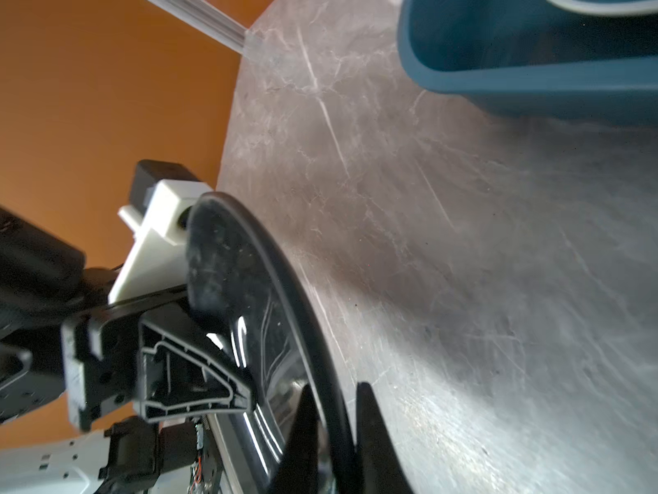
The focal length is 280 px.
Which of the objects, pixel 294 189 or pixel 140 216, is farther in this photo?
pixel 294 189

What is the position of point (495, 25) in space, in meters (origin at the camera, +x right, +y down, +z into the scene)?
(0.103, -0.128, 0.164)

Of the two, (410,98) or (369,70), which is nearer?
(410,98)

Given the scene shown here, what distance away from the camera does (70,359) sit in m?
0.159

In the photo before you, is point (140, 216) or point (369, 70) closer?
point (140, 216)

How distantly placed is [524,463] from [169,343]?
0.198 metres

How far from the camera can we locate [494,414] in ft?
0.506

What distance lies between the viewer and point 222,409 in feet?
0.521

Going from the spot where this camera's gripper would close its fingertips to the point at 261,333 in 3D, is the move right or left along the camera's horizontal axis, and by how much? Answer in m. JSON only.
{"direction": "left", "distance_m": 0.037}

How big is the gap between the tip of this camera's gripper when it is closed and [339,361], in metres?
0.173

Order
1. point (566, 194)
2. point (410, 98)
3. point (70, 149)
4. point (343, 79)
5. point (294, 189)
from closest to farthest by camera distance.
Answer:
1. point (566, 194)
2. point (410, 98)
3. point (343, 79)
4. point (294, 189)
5. point (70, 149)

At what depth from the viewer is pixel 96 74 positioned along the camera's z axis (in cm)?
56.3

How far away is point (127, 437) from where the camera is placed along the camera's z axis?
1.437ft

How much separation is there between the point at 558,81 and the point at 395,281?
15.6 cm

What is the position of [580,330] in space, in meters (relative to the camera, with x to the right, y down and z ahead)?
(0.121, 0.037, 0.129)

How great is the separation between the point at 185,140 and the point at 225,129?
0.101 meters

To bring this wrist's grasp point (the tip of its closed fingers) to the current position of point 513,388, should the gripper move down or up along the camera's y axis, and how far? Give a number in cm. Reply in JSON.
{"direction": "down", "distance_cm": 2.4}

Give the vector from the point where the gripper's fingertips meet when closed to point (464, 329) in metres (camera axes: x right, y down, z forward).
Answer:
(0.083, 0.001, 0.077)

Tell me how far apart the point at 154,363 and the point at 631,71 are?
0.234 metres

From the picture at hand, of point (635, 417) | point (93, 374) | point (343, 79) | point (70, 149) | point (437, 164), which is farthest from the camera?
point (70, 149)

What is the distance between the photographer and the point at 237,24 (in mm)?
665

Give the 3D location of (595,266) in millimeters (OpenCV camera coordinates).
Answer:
(127, 9, 127)

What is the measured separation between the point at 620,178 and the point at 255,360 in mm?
199

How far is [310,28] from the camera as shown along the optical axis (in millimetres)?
390

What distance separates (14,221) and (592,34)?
13.64 inches

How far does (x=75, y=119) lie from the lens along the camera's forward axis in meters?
0.558

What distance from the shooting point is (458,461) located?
6.57 inches
